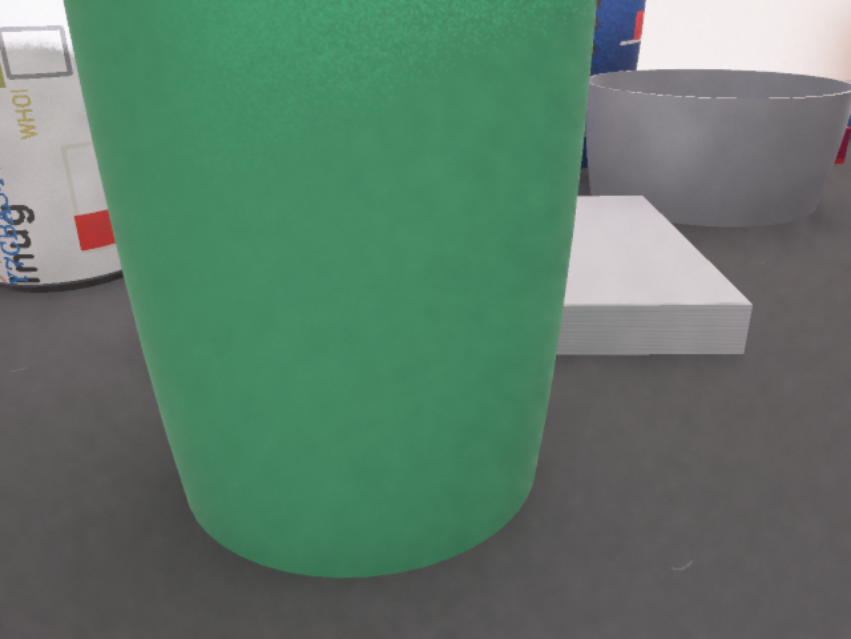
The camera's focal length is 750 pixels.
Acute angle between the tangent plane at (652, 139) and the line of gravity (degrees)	6
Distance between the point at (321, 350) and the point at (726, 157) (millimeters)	268
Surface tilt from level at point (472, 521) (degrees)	84
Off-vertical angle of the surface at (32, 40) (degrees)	0
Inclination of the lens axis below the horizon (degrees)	24
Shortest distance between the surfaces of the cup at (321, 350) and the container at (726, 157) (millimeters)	177
